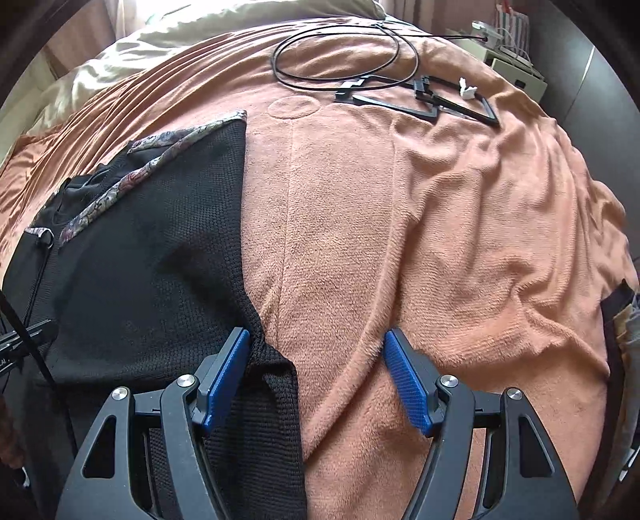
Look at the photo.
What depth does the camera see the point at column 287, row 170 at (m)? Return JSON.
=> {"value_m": 0.209}
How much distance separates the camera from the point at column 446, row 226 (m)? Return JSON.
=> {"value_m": 0.174}
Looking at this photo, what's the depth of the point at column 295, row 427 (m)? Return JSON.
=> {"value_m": 0.131}
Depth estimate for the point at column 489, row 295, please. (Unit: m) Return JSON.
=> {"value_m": 0.149}
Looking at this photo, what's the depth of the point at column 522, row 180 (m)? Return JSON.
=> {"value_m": 0.197}
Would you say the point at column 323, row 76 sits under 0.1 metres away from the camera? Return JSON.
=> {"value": false}
